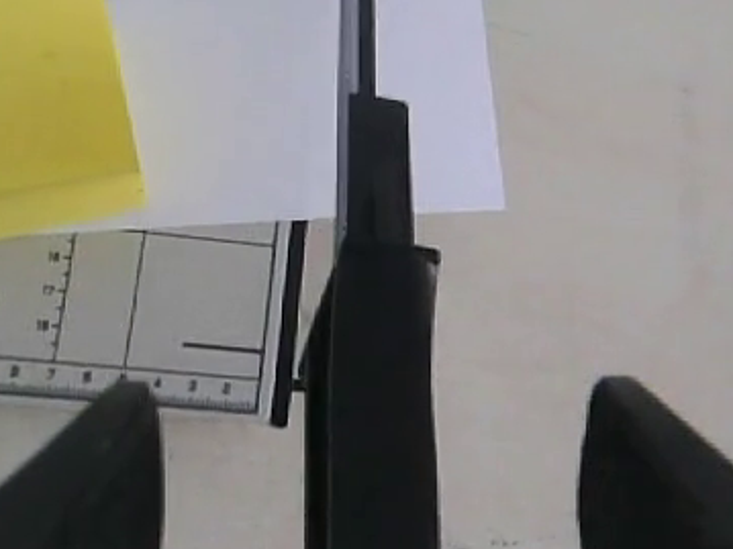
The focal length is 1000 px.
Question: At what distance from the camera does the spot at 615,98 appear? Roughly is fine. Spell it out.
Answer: three hundred seventy-nine millimetres

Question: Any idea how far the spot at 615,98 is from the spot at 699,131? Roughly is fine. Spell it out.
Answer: thirty-five millimetres

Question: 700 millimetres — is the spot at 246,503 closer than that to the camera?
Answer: yes

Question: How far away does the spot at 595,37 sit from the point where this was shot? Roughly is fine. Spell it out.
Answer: three hundred eighty-one millimetres

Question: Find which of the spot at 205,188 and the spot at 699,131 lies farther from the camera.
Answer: the spot at 699,131

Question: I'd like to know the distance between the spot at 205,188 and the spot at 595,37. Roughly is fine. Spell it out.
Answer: one hundred sixty-eight millimetres

